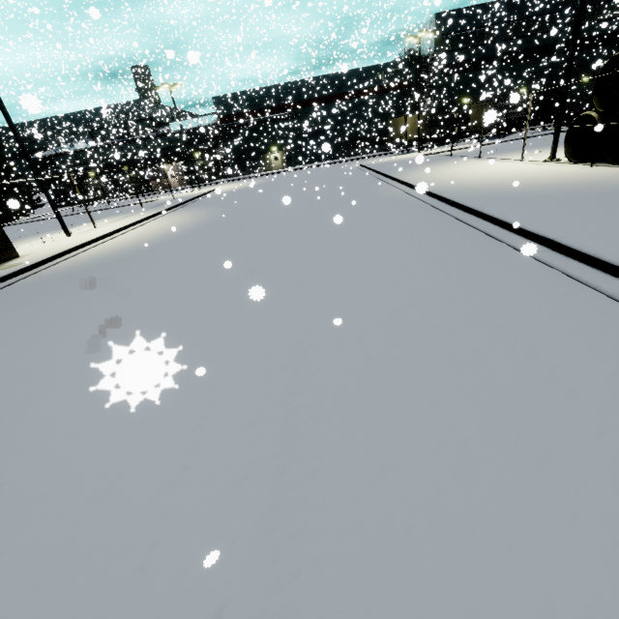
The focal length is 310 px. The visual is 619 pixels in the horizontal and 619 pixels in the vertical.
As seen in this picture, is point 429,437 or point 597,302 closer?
point 429,437

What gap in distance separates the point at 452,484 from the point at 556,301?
11.4ft

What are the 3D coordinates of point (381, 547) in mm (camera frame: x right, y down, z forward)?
(491, 1625, 2109)

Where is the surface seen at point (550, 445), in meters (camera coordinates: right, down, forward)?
(1.99, 1.12, 2.55)

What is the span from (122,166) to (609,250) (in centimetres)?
6054

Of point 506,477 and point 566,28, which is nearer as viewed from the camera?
point 506,477

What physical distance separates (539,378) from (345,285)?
3.48 metres

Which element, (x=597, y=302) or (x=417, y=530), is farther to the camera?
(x=597, y=302)

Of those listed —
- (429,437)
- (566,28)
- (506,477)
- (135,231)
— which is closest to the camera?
(506,477)

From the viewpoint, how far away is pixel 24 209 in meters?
39.0

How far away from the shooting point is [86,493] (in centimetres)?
283

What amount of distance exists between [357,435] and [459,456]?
873 mm

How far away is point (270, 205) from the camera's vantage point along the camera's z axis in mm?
17344

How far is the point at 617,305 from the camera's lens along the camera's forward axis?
4.12 metres

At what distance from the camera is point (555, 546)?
1.96 m

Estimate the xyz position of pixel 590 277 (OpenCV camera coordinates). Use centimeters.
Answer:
(427, -49, 470)

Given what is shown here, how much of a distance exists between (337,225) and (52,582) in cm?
1005

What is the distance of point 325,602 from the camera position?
190 centimetres

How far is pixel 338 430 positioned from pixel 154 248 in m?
11.6

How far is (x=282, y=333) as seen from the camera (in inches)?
189

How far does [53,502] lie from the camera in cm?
281

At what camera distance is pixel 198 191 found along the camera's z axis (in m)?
32.2

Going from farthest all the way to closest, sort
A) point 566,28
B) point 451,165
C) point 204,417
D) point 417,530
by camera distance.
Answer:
1. point 566,28
2. point 451,165
3. point 204,417
4. point 417,530
